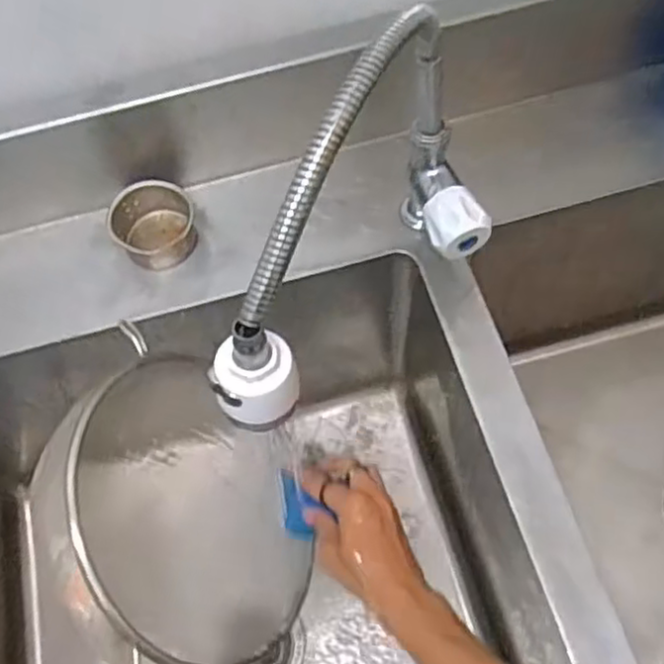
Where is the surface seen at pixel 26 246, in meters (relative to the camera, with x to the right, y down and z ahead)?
(-0.291, -0.081, 0.665)

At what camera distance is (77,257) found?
0.669 m

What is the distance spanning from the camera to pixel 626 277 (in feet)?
2.841

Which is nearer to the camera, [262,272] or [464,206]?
[262,272]

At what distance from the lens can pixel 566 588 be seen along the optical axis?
1.605ft

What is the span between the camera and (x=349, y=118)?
0.343m

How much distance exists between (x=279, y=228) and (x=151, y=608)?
1.903 feet

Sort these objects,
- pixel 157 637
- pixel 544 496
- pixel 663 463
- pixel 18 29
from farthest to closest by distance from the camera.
pixel 18 29 > pixel 663 463 > pixel 157 637 > pixel 544 496

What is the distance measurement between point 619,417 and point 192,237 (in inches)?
23.18

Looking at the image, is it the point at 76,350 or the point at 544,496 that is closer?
the point at 544,496

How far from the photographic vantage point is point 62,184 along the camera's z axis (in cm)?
68.8

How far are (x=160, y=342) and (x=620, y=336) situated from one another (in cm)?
60.5

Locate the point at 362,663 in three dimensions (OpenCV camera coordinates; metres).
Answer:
(0.033, 0.361, 0.761)

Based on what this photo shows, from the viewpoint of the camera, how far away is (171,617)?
0.772 metres

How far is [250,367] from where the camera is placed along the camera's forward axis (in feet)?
1.242

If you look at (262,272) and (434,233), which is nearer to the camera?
(262,272)

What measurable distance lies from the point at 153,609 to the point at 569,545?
0.477 meters

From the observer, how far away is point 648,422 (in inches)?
35.00

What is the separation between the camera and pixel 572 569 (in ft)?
1.629

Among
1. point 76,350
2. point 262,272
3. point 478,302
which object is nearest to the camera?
point 262,272

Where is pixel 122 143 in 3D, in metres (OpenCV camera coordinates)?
(-0.207, -0.186, 0.693)

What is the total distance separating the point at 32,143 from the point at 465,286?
0.424m

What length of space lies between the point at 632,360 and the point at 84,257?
2.282 feet
